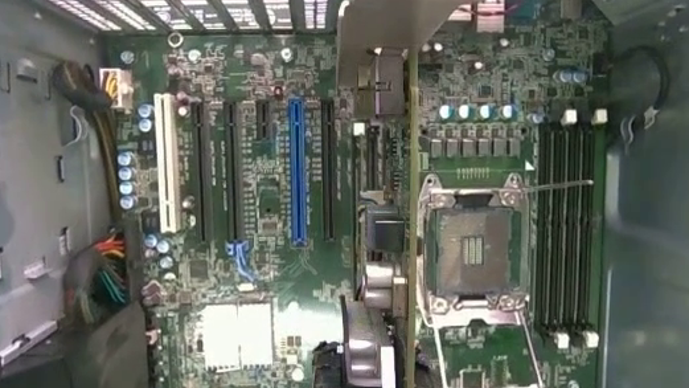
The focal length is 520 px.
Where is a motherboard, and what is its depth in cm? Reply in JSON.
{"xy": [254, 174], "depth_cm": 33.7}
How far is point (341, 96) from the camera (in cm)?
33.6
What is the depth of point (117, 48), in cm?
32.4
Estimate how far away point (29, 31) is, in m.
0.25
